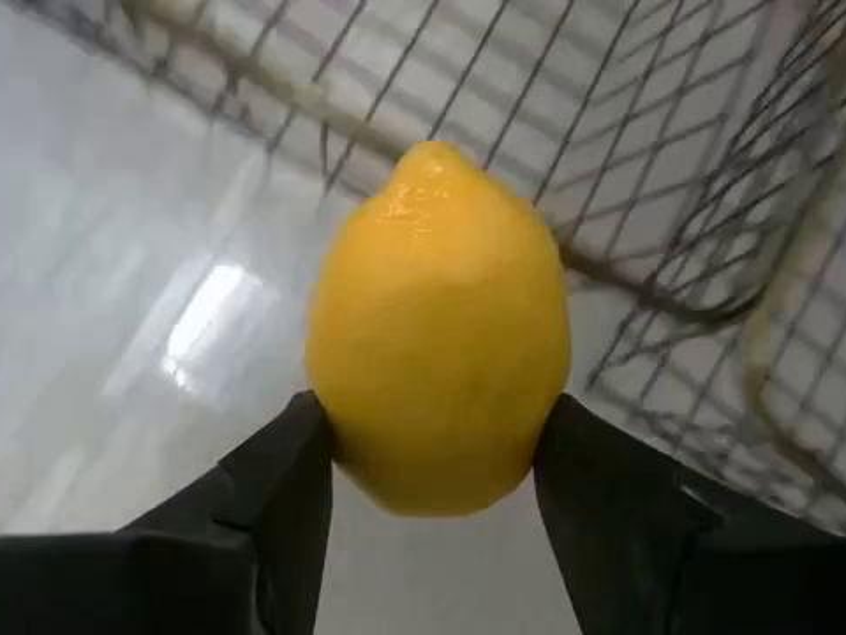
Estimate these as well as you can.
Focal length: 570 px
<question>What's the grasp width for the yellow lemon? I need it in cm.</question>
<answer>5</answer>
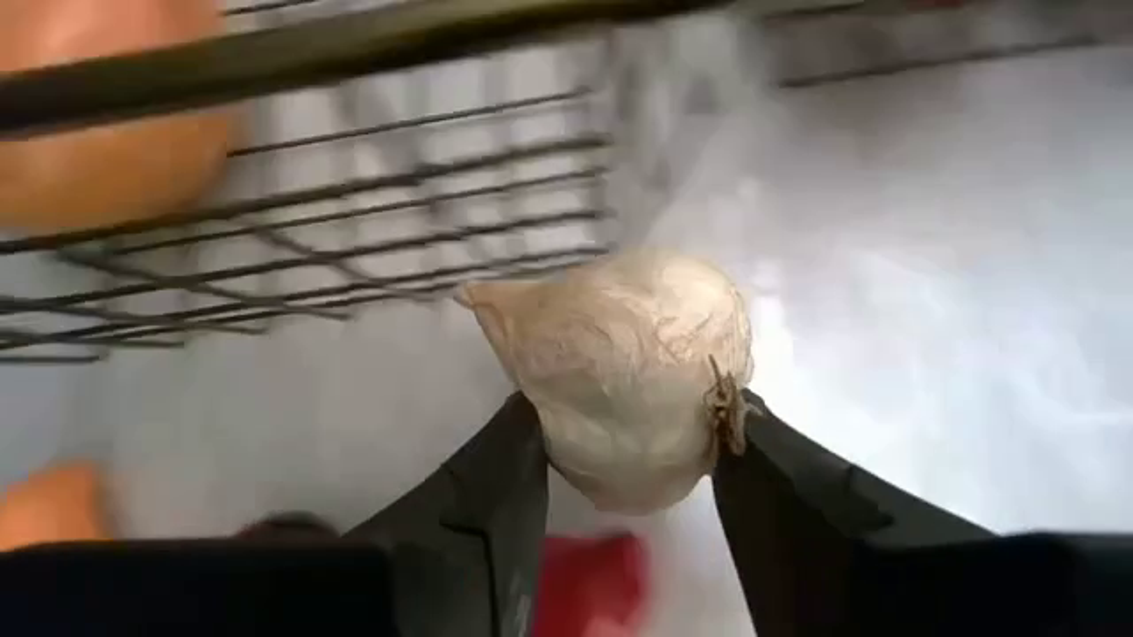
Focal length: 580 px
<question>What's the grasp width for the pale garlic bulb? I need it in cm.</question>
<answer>4</answer>
